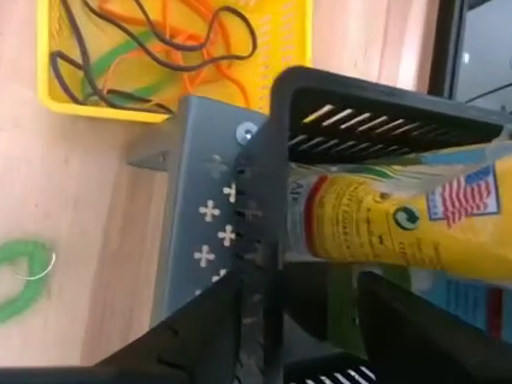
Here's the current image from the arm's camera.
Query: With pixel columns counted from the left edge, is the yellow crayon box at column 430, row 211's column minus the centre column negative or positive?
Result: positive
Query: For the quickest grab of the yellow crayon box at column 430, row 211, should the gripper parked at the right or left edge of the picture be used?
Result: right
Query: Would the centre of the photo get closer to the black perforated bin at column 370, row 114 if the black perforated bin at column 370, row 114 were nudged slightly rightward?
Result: no
